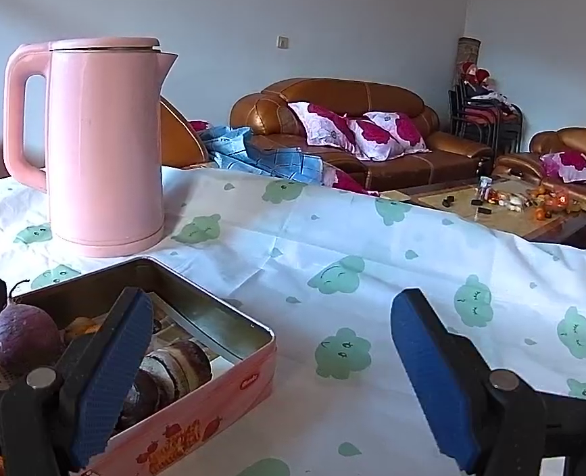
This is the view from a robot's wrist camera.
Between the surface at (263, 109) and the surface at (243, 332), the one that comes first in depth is the surface at (243, 332).
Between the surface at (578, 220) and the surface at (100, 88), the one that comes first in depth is the surface at (100, 88).
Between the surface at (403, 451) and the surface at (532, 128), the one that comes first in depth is the surface at (403, 451).
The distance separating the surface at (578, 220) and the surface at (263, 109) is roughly 199.8 cm.
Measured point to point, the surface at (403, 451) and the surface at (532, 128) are 435.5 cm apart.
